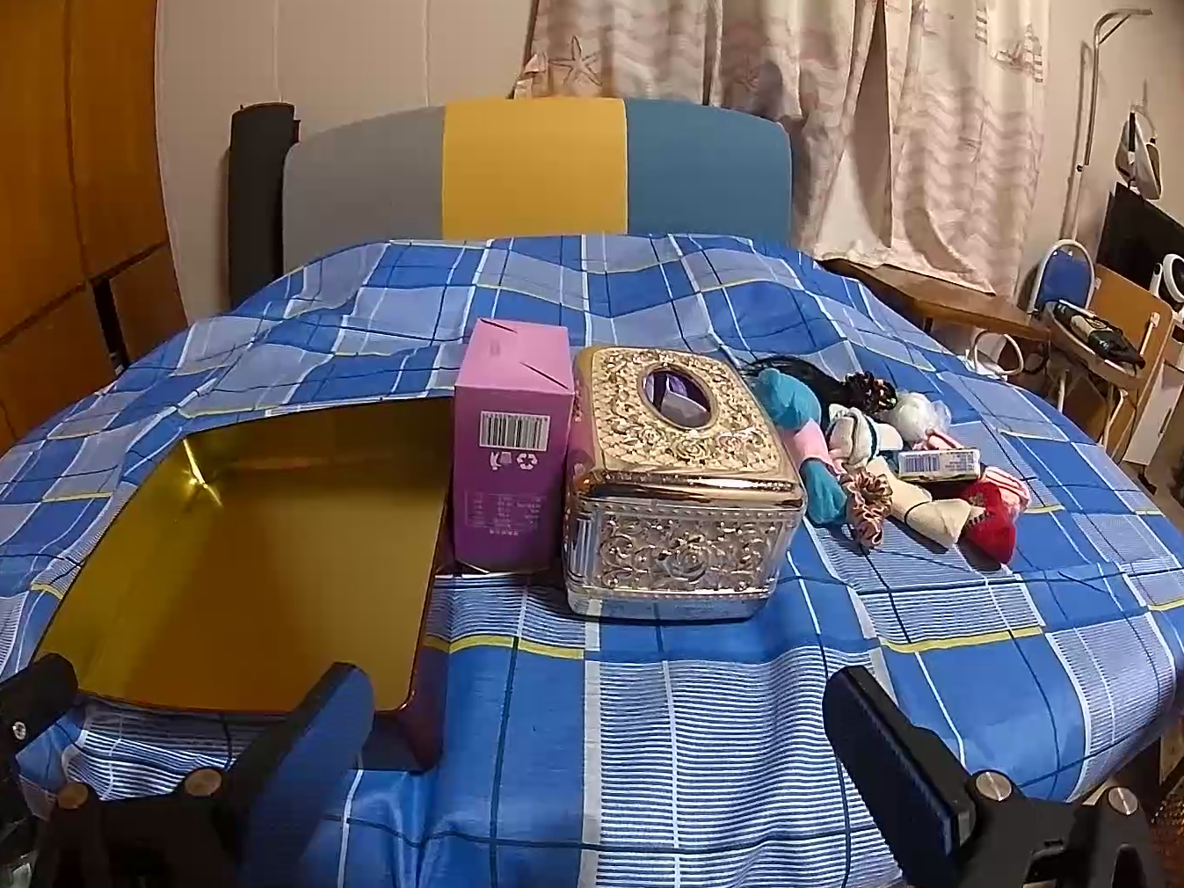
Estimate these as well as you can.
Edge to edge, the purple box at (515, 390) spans 6 cm.
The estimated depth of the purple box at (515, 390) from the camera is 25 cm.
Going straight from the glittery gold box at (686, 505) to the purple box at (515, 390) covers 10 cm.
